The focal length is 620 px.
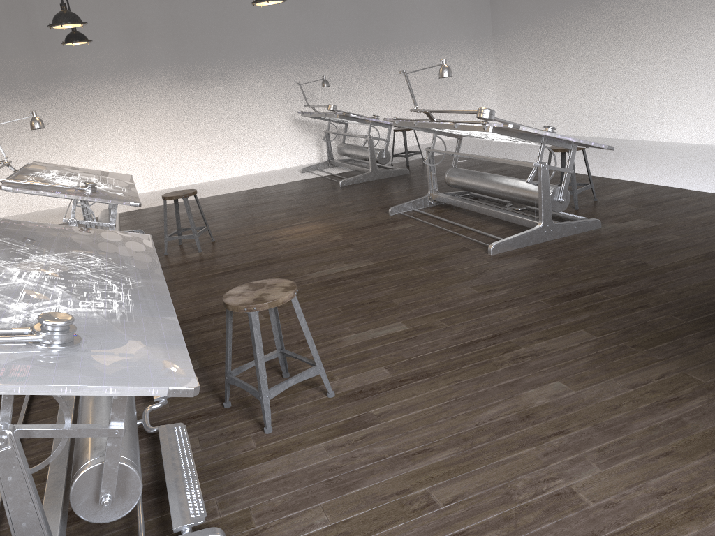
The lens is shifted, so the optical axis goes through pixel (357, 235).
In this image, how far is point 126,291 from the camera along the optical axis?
230cm

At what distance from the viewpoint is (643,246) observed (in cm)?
415

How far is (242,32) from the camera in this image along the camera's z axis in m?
9.56

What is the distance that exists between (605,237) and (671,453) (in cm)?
259

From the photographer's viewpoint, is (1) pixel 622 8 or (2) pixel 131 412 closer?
(2) pixel 131 412

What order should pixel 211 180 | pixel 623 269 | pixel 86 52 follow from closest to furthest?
pixel 623 269
pixel 86 52
pixel 211 180

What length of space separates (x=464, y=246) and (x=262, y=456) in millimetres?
2703

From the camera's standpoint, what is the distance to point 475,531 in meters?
1.83

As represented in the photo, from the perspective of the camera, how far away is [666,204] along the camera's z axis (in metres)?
5.09

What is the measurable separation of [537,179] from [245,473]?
17.3 ft

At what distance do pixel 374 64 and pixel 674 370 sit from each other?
8.65 meters

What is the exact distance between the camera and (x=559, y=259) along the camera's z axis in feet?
13.5

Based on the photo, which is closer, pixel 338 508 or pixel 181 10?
pixel 338 508

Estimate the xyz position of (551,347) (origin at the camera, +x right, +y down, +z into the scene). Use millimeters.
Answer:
(913, 524, 2903)

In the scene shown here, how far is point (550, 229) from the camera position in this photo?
4.51m

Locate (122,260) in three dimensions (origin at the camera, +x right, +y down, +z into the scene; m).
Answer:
(-1.05, 0.11, 2.75)

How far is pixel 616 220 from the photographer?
482 cm

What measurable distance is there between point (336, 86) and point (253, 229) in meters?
4.90

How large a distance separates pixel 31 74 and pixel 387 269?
271 inches

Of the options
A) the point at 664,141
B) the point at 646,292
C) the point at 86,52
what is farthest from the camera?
the point at 86,52

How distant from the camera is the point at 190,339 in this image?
354 centimetres

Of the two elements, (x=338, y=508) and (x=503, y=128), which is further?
(x=503, y=128)

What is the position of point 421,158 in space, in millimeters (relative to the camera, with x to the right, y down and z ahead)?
(963, -1161, 9324)
